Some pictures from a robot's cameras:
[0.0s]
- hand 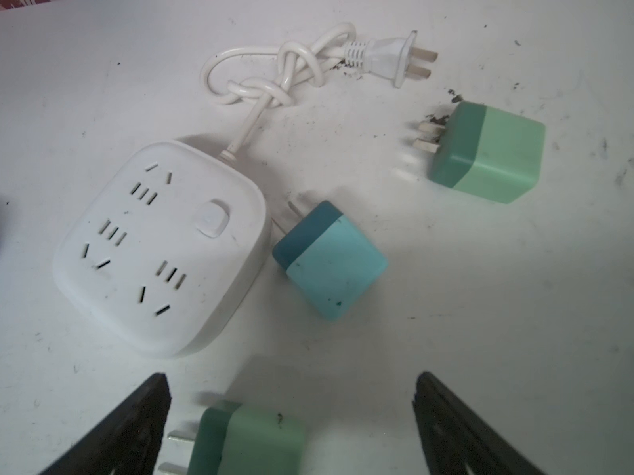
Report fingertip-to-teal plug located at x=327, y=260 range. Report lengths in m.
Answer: 0.054 m
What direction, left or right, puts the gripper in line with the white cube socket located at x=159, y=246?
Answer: Left
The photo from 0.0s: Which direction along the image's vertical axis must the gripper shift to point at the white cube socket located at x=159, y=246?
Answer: Up
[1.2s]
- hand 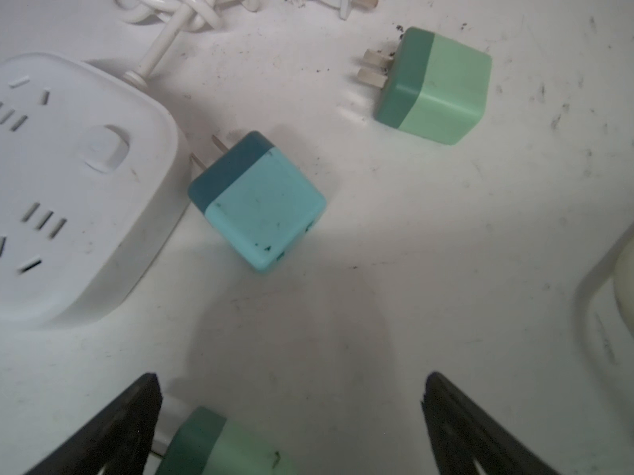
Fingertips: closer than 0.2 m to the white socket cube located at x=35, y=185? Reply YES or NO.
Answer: YES
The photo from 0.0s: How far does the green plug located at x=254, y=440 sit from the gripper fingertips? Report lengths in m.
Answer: 0.035 m
